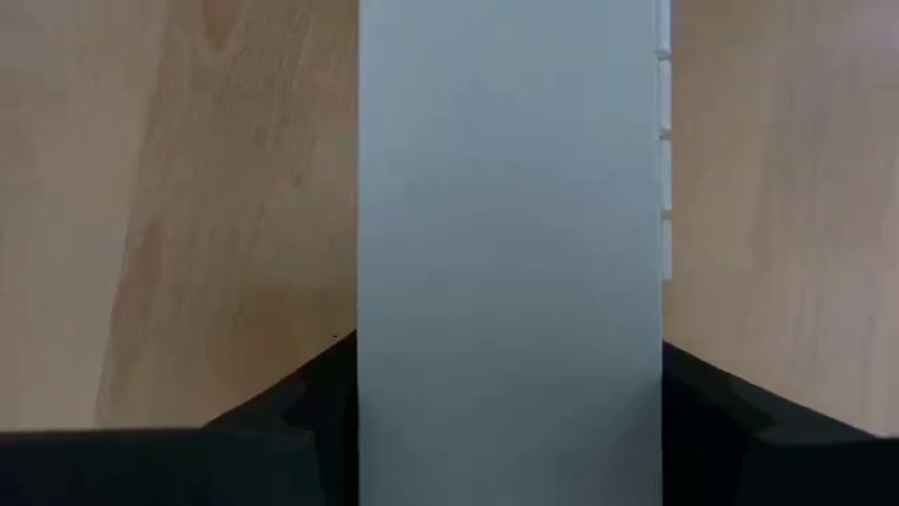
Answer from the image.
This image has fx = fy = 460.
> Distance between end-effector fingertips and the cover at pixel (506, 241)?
0.041 meters
